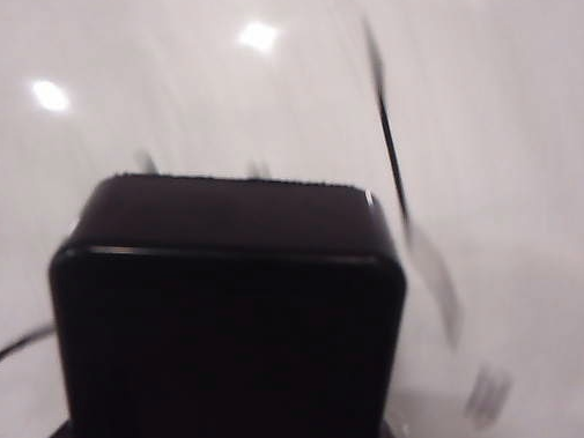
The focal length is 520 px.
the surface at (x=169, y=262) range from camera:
0.079 metres
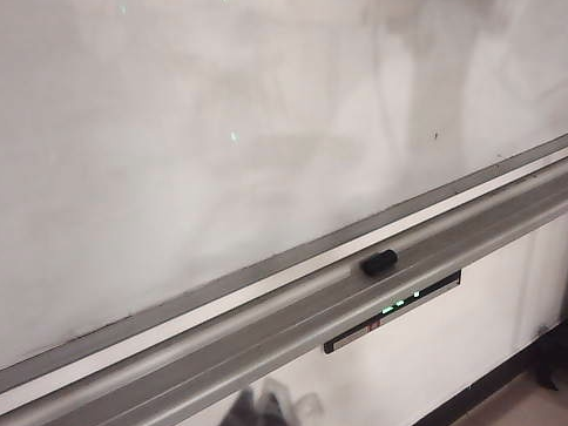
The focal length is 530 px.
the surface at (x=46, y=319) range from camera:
0.379 metres
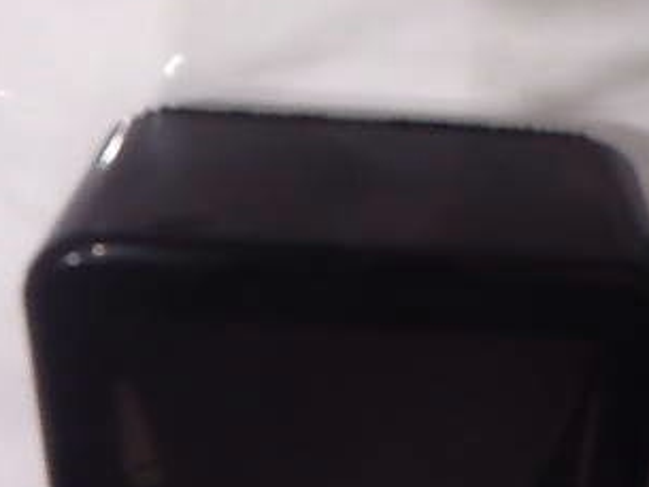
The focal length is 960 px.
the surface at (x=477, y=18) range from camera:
0.087 metres
